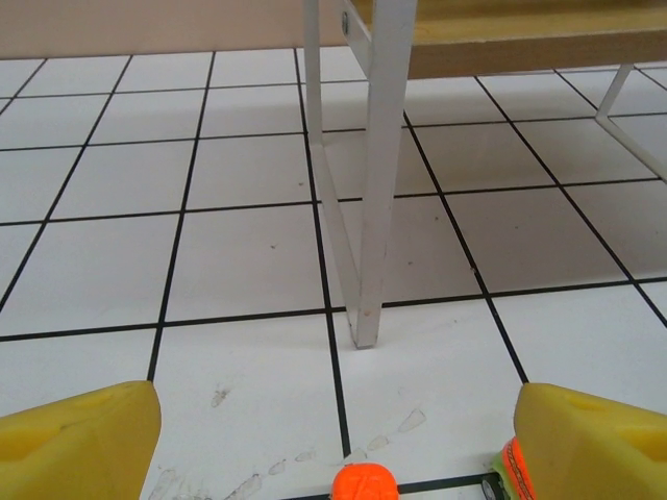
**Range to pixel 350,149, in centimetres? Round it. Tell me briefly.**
Measured from the camera, pixel 350,149 is 37 cm away.

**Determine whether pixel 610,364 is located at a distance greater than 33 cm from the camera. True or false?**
False.

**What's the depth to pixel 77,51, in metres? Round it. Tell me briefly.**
Looking through the camera, pixel 77,51 is about 0.49 m away.

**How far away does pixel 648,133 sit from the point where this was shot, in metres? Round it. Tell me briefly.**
In camera coordinates, pixel 648,133 has a depth of 0.39 m.

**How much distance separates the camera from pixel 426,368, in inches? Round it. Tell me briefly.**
The distance between the lens and pixel 426,368 is 9 in.

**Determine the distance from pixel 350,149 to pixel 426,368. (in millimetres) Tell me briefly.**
Measured point to point, pixel 350,149 and pixel 426,368 are 213 mm apart.

